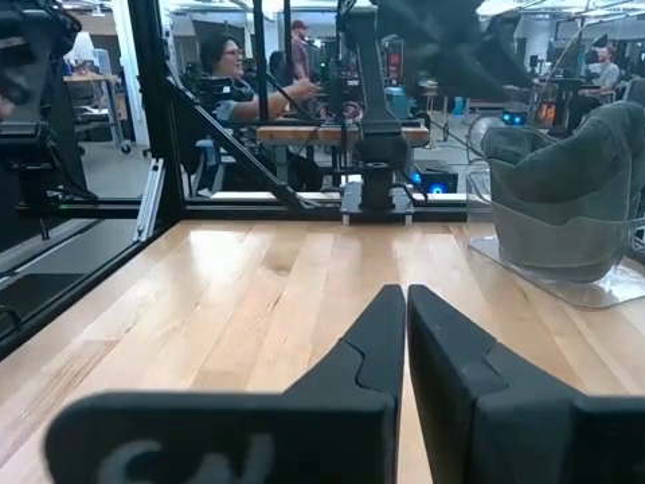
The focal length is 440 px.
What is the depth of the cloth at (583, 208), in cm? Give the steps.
Physical size ≈ 16.8 cm
Opposite edges: (569, 138), (597, 277)
Size in pixels = sqrt((597 - 569)^2 + (277 - 138)^2) = 142 px
Depth = focal length * physical size / size in pixels = 440 * 16.8 / 142 = 52.1 cm
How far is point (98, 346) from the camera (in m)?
0.432
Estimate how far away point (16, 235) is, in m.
3.291
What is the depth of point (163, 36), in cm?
69.7
